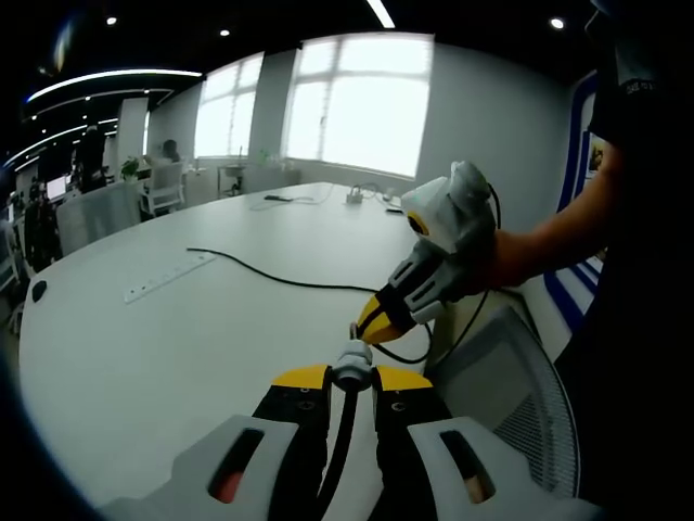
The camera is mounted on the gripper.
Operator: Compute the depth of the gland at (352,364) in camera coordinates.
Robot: 109 millimetres
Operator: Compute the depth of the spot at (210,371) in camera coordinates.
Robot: 270 millimetres
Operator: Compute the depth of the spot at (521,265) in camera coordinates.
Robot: 193 millimetres
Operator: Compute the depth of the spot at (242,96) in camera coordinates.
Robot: 2871 millimetres
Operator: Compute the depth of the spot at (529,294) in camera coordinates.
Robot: 2001 millimetres
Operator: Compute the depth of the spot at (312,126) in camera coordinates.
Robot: 2643 millimetres
